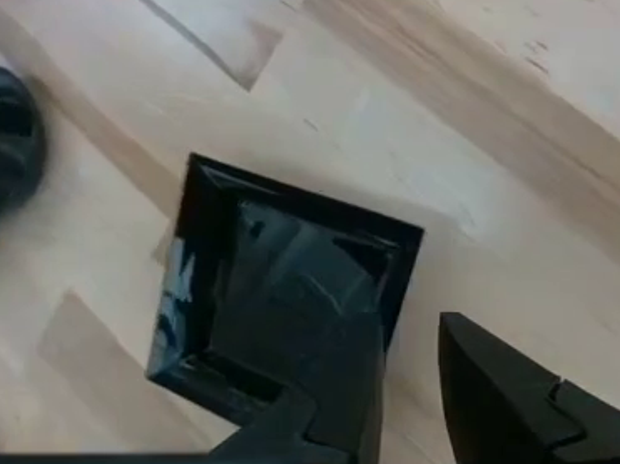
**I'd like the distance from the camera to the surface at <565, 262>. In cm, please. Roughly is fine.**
11cm

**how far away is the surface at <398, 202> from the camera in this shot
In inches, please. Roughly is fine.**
5in

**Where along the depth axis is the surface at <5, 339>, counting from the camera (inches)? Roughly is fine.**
8in

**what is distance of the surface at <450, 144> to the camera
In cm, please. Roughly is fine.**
12cm

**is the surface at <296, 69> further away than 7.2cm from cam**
yes

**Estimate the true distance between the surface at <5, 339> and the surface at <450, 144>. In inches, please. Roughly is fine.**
7in

